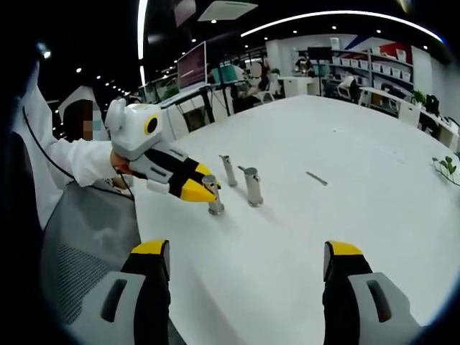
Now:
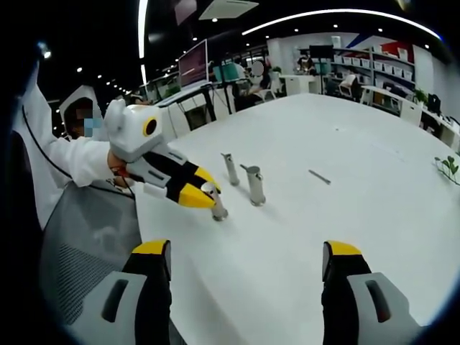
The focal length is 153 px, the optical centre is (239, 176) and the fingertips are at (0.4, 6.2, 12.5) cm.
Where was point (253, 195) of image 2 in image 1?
[250, 196]
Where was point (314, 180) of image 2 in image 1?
[311, 181]
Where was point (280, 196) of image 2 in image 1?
[277, 198]
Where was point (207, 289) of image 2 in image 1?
[205, 288]
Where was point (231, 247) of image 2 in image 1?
[229, 246]
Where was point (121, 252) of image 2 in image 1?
[120, 252]
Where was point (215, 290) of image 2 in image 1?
[212, 288]
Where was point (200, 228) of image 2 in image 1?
[199, 225]
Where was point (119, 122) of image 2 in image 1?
[120, 121]
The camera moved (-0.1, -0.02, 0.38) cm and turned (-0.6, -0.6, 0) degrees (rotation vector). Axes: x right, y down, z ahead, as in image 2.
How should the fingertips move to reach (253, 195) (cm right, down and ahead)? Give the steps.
Same point in image 1: (250, 196)
Lens distortion: small
Without the rotation = (250, 196) rotated by (0.6, 0.6, 0) degrees = (252, 194)
Parallax in x = 252 − 253 = -1 px, too small to triangulate
Depth by eye ≈ 23.3 cm
Right of the camera = (x − centre x) × depth / focal length = (253 − 239) × 23.3 / 153 = 2.1 cm
Down from the camera = (y − centre y) × depth / focal length = (195 − 176) × 23.3 / 153 = 2.9 cm
From the fingertips = (right, down, depth) − fingertips = (2.1, 2.9, 23.3) − (0.4, 6.2, 12.5) = (1.7, -3.3, 10.8) cm
Would closing now pinch that exact spot? no
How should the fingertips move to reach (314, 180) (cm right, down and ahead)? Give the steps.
Same point in image 1: (311, 181)
Lens distortion: small
Without the rotation = (311, 181) rotated by (0.6, 0.6, 0) degrees = (313, 179)
Parallax in x = 313 − 314 = -1 px, too small to triangulate
Depth by eye ≈ 25.9 cm
Right of the camera ≈ 13.9 cm
Down from the camera ≈ 0.8 cm
From the fingertips = (right, down, depth) − fingertips = (13.9, 0.8, 25.9) − (0.4, 6.2, 12.5) = (13.5, -5.4, 13.4) cm
Would closing now pinch that exact spot? no
